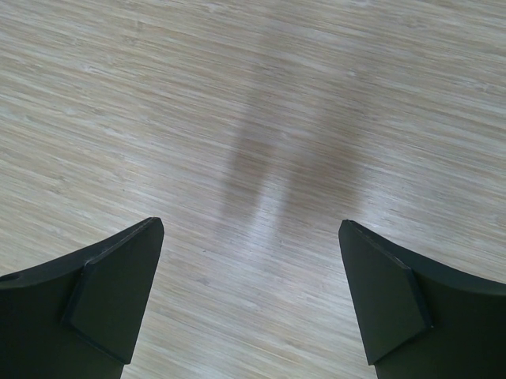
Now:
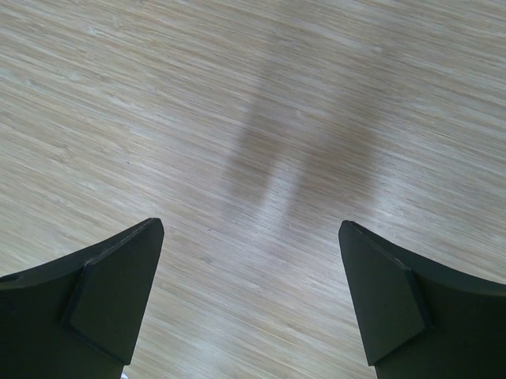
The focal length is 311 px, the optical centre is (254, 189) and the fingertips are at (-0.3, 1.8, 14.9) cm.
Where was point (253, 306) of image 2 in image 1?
[251, 325]
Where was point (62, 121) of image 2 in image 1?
[58, 154]
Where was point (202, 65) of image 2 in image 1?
[191, 95]
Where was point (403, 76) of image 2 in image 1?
[377, 96]
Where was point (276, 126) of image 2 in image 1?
[263, 148]
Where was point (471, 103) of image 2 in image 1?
[440, 118]
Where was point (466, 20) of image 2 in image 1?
[426, 45]
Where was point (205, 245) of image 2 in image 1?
[201, 267]
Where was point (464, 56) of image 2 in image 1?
[429, 77]
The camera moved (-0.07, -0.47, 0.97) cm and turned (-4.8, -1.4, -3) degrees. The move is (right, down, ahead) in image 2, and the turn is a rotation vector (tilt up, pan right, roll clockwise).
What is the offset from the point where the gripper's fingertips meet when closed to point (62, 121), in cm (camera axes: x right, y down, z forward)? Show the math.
Match in image 1: (58, 154)
Lens distortion: small
Corrected for the turn = (58, 154) rotated by (4.8, 1.4, 3) degrees = (69, 118)
Disparity in x = 69 - 62 = 7 px, too small to triangulate
Estimated depth ≈ 23.7 cm
Right of the camera ≈ -14.9 cm
Down from the camera ≈ -5.2 cm
Offset = (right, down, depth) - fingertips = (-14.9, -5.2, 23.7) - (-0.3, 1.8, 14.9) = (-14.6, -7.0, 8.8) cm
Between the fingers? no
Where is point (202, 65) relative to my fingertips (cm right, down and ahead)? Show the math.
Match in image 1: (191, 95)
Lens distortion: small
Corrected for the turn = (191, 95) rotated by (4.8, 1.4, 3) degrees = (203, 63)
Disparity in y = 63 - 65 = -2 px, too small to triangulate
Estimated depth ≈ 20.3 cm
Right of the camera = (x - centre x) * depth / focal length = (202 - 254) * 20.3 / 311 = -3.4 cm
Down from the camera = (y - centre y) * depth / focal length = (65 - 189) * 20.3 / 311 = -8.1 cm
Offset = (right, down, depth) - fingertips = (-3.4, -8.1, 20.3) - (-0.3, 1.8, 14.9) = (-3.1, -9.9, 5.4) cm
Between the fingers? no
